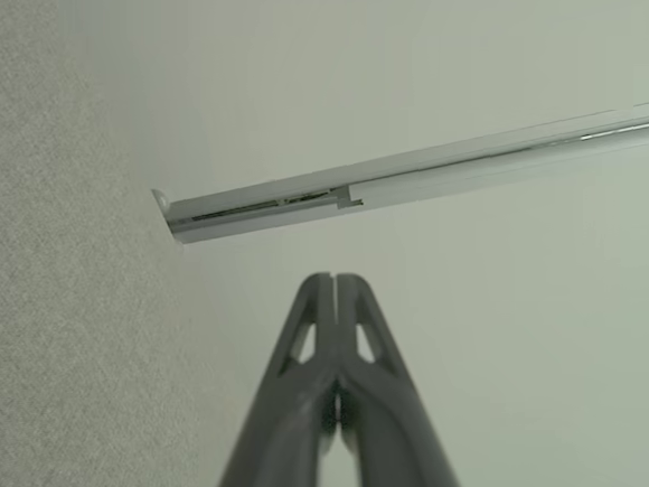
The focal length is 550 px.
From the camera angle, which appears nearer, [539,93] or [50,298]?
[50,298]

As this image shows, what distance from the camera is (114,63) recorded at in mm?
675

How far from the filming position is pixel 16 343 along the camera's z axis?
229mm

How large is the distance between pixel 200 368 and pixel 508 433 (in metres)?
0.736

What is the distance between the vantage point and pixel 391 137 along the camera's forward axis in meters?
0.717

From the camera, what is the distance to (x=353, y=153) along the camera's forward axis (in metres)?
0.729

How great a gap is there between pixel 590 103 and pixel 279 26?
1.327 ft

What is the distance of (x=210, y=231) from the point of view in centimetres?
78.5

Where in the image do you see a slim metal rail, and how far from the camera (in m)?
[583,132], 0.712 m

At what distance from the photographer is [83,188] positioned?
31.4 cm

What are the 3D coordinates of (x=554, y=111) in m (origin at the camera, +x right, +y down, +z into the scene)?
(0.298, -0.171, 0.696)

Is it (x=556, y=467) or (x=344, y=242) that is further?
(x=556, y=467)

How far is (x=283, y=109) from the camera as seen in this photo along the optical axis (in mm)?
701

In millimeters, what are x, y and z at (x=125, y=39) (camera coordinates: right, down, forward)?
(-234, -242, 661)

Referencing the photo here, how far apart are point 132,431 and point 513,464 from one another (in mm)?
901

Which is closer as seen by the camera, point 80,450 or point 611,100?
point 80,450

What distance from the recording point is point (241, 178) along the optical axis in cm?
74.7

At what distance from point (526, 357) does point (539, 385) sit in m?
0.071
